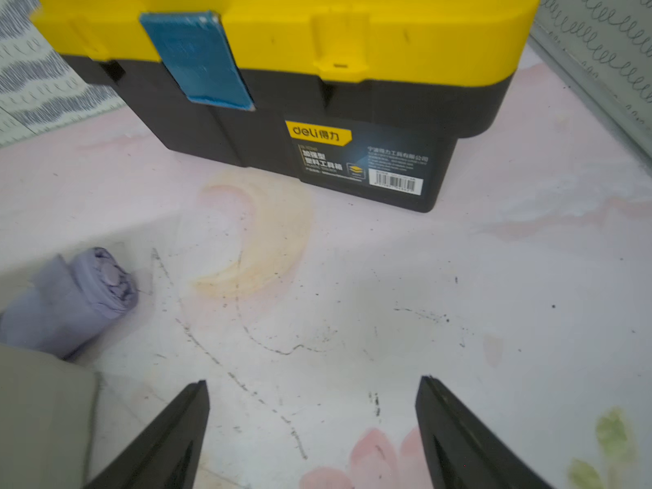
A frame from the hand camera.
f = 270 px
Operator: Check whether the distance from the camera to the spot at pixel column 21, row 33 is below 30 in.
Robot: Yes
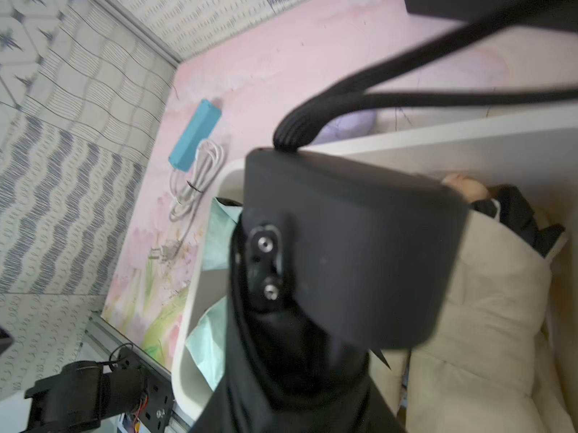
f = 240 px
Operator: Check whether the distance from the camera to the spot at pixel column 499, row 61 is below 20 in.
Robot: Yes
